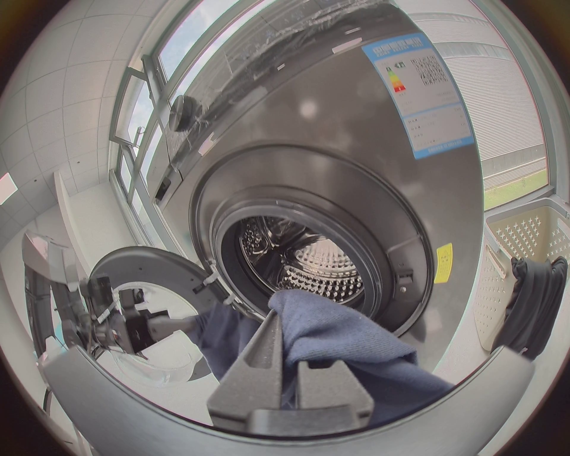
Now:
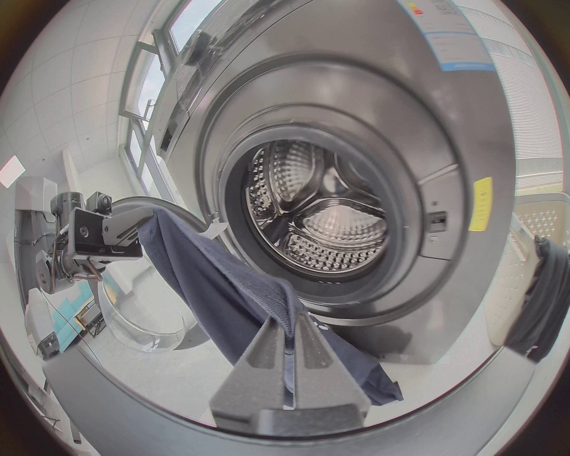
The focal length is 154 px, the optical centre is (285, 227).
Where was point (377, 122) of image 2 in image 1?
[349, 206]
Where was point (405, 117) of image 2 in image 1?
[375, 202]
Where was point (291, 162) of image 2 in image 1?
hidden
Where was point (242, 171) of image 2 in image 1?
[235, 226]
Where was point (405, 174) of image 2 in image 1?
[375, 245]
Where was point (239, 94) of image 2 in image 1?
[227, 169]
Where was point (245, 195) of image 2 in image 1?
[238, 243]
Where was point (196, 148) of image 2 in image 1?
[191, 207]
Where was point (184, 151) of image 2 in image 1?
[179, 207]
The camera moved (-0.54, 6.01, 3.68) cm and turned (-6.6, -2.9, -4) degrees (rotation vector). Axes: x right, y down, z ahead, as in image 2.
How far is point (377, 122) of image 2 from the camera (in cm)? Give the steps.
Match in image 1: (349, 206)
Lens distortion: too large to triangulate
Depth by eye ≈ 10.9 cm
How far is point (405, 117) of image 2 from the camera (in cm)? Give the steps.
Match in image 1: (375, 202)
Lens distortion: too large to triangulate
Depth by eye ≈ 9.2 cm
